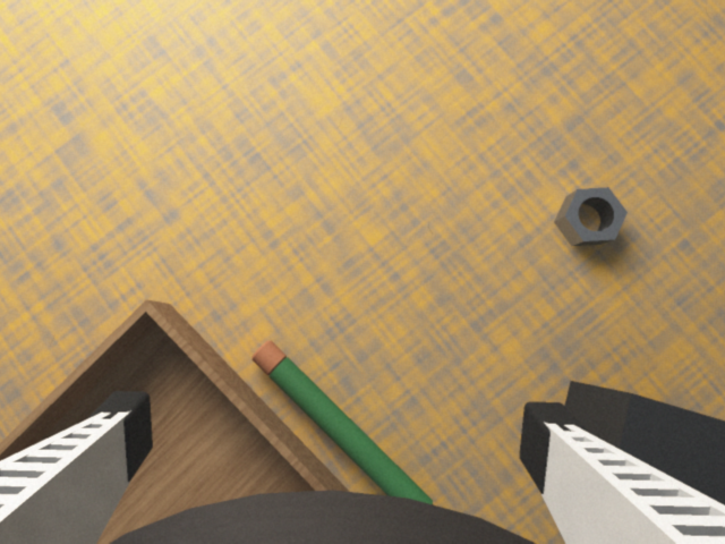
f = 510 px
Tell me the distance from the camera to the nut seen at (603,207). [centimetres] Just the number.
25.9

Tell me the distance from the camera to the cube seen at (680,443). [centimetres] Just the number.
20.0

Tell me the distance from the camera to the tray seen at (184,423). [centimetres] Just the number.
24.4

